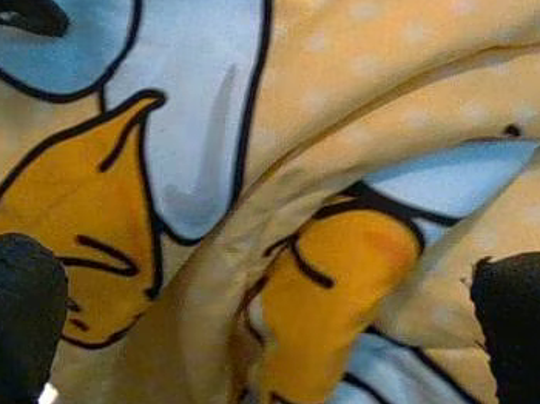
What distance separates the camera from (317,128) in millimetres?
282

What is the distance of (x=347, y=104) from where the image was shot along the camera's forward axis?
28.1cm

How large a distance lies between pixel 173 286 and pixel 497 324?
0.854 feet

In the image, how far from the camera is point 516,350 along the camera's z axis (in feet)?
0.303

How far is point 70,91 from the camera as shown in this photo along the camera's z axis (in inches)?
12.77

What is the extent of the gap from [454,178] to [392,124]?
0.131 ft

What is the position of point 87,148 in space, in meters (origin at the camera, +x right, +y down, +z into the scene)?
(-0.094, -0.027, 0.315)

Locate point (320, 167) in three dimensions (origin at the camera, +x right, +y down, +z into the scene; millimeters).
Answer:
(22, -16, 286)

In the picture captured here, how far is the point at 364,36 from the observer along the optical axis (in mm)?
290

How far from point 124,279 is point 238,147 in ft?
0.326

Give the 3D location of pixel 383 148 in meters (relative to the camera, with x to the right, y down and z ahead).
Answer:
(0.050, -0.024, 0.285)

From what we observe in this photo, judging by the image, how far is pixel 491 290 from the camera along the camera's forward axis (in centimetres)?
10.0

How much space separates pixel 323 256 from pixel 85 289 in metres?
0.134

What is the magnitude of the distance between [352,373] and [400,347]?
0.093 feet

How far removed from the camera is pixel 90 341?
0.358 meters

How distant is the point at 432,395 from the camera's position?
32.8 cm

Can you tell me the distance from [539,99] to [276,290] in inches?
6.06

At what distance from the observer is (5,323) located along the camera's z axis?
7.5 centimetres
